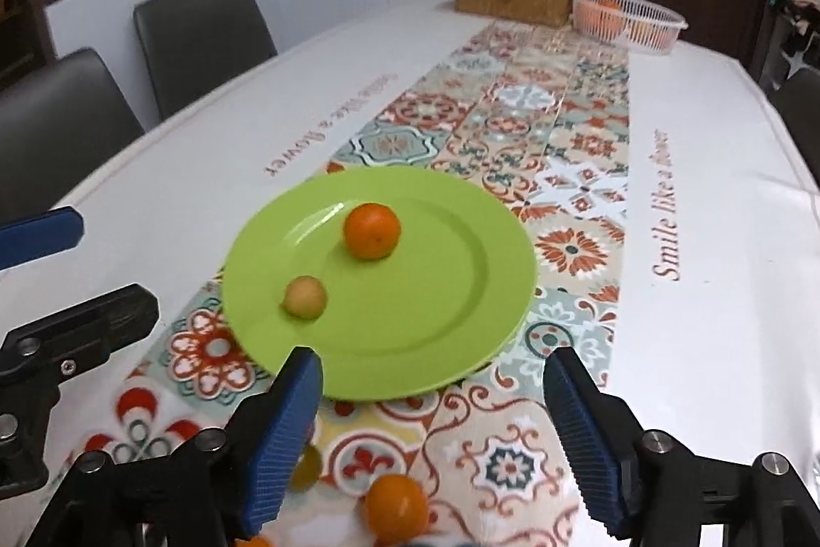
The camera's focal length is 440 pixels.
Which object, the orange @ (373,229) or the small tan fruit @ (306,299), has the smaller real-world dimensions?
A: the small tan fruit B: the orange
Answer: A
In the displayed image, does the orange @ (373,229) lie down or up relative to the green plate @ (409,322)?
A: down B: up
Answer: B
